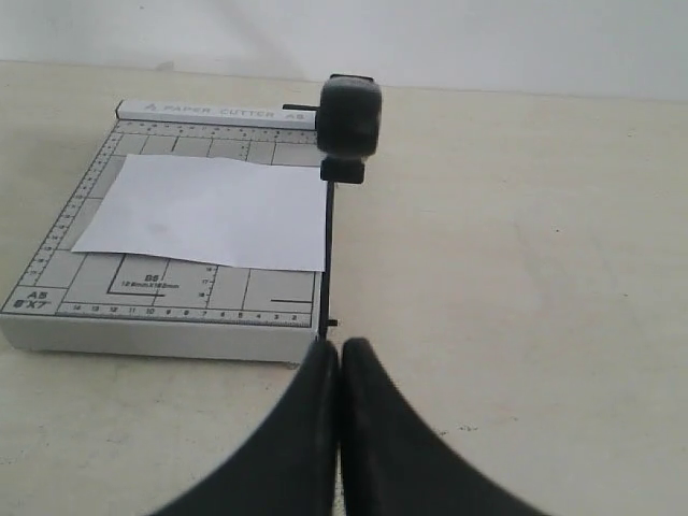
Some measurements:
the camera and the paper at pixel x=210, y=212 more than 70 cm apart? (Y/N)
N.

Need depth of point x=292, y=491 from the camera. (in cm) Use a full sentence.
From the lens, point x=292, y=491 is about 6.3 cm away.

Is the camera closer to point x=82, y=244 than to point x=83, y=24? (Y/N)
Y.

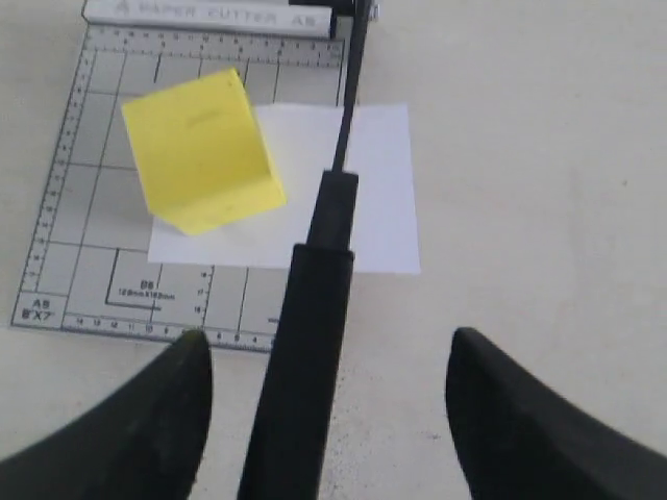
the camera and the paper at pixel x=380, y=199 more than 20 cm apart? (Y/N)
Y.

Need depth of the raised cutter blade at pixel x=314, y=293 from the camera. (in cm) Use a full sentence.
From the lens, the raised cutter blade at pixel x=314, y=293 is about 14.0 cm away.

